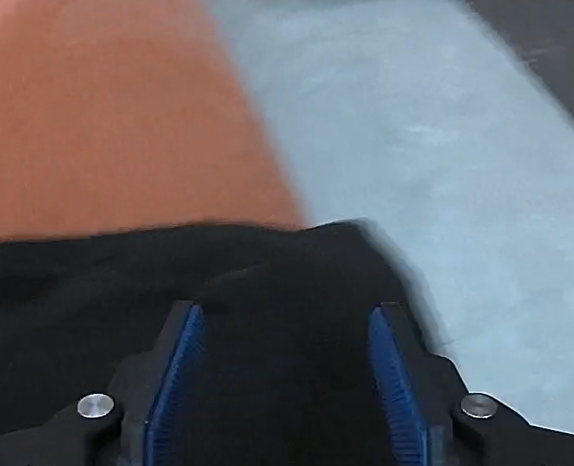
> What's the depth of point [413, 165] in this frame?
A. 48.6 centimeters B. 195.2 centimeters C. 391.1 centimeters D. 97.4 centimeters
D. 97.4 centimeters
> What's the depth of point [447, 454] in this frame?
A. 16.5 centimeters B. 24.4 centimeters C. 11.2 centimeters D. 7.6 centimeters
D. 7.6 centimeters
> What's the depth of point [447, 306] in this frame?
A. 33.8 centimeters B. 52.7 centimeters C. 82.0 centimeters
C. 82.0 centimeters
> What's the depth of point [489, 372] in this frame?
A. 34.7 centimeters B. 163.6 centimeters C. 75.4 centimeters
C. 75.4 centimeters
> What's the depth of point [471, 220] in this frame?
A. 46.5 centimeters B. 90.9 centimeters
B. 90.9 centimeters
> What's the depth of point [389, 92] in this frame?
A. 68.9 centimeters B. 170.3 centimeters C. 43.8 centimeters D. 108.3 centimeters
D. 108.3 centimeters
